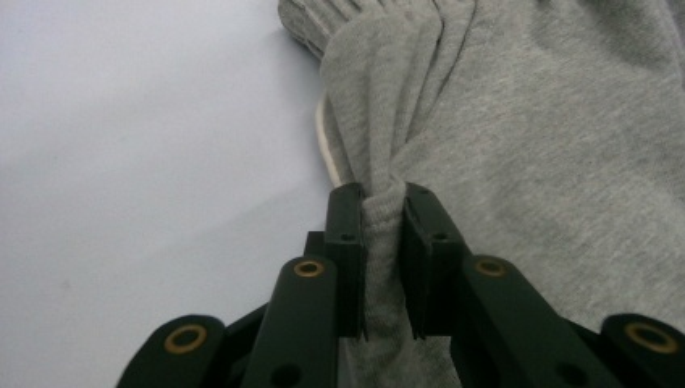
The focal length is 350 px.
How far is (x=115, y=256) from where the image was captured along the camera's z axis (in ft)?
0.343

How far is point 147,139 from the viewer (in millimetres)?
120

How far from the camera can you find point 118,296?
0.330ft

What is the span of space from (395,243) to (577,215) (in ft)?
0.187

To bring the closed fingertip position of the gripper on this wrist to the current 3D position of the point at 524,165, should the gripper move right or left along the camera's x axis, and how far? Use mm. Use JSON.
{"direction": "right", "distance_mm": 46}

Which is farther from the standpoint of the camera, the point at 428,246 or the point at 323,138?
the point at 323,138

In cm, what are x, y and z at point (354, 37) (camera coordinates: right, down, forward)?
(0.3, -4.2, 9.4)

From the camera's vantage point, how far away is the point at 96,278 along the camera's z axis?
10.2 centimetres

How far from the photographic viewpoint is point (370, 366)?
8.1 centimetres

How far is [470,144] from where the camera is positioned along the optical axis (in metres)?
0.109

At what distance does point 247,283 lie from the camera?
4.14 inches

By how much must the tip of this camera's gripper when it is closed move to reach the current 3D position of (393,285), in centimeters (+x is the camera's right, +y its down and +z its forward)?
(0.3, 1.5, -2.9)

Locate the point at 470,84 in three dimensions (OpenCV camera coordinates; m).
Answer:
(0.043, -0.037, 0.118)

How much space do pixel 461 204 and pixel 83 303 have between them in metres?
0.112

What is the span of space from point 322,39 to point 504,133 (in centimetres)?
6.5

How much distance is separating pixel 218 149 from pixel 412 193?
70 millimetres

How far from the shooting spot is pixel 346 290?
72 millimetres

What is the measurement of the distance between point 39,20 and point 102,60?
32 mm

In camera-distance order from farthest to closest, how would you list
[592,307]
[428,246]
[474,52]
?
[474,52] → [592,307] → [428,246]

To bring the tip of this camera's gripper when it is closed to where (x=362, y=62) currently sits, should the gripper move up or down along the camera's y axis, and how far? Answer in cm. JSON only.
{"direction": "up", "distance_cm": 4.3}

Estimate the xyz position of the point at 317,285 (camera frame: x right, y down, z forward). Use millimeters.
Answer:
(-5, 16, 62)

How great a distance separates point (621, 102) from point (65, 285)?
0.588 feet

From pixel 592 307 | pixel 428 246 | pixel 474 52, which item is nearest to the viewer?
pixel 428 246

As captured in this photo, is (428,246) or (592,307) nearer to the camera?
(428,246)

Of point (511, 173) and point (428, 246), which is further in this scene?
point (511, 173)

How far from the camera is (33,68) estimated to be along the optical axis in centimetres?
12.6

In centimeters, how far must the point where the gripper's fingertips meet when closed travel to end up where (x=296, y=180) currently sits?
2.9
